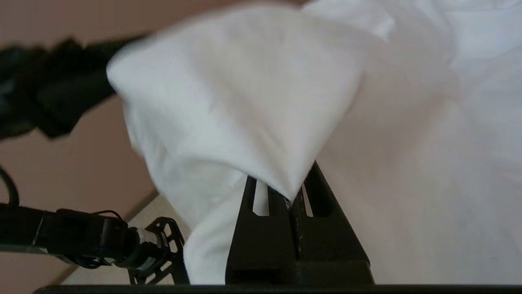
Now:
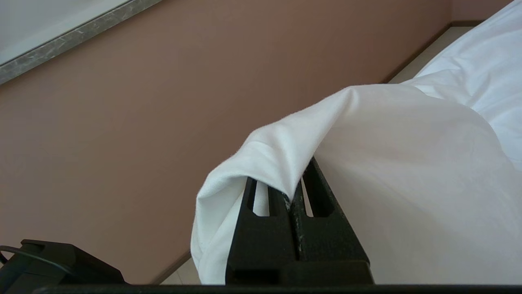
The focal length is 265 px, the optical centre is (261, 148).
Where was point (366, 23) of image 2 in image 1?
out of view
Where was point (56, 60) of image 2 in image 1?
out of view
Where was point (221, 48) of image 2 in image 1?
out of view
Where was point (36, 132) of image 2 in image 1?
out of view
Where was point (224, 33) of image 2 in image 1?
out of view
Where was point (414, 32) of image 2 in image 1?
out of view
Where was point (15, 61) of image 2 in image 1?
out of view
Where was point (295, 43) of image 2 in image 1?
out of view
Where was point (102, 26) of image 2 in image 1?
out of view
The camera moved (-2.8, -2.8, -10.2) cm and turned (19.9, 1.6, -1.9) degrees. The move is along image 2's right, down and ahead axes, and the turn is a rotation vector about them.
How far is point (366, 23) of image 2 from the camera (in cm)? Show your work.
Same point in image 1: out of view, so can't triangulate
Depth by eye ~ 145.3 cm
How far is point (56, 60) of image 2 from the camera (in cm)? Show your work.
Same point in image 1: out of view, so can't triangulate
Depth by eye ~ 81.0 cm
